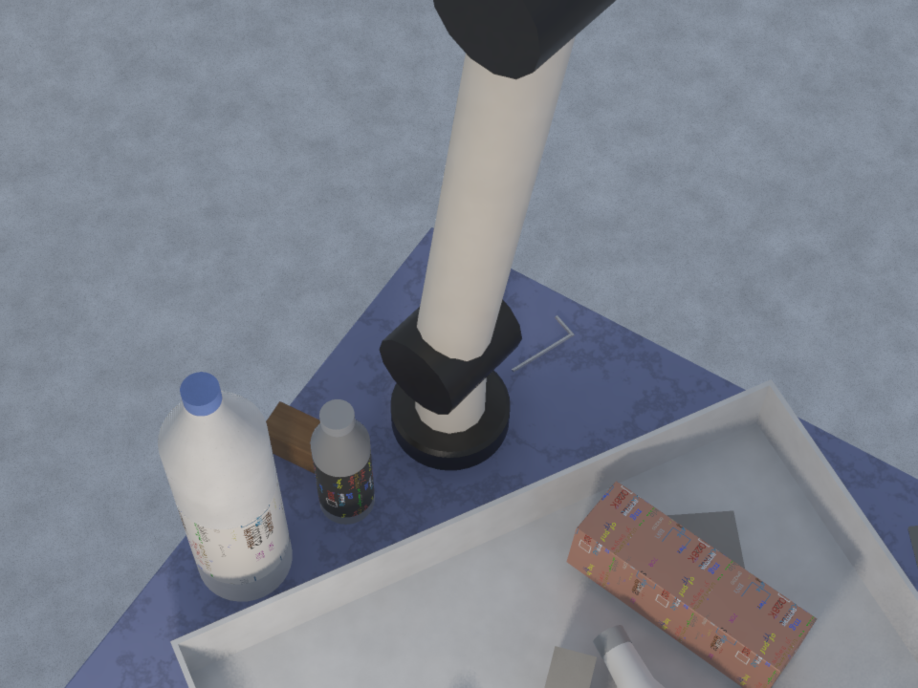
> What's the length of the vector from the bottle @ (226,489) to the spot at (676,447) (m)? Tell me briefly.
Straight-line distance, the bottle @ (226,489) to the spot at (676,447): 0.46m.
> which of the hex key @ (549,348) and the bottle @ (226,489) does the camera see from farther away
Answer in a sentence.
Comparing the hex key @ (549,348) with the bottle @ (226,489), the object at greater depth is the hex key.
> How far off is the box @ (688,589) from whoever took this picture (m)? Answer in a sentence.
The box @ (688,589) sits 1.32m from the camera.
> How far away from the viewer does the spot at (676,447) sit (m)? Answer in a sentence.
The image puts the spot at (676,447) at a depth of 1.45m.
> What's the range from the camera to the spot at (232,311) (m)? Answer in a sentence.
The spot at (232,311) sits 2.37m from the camera.
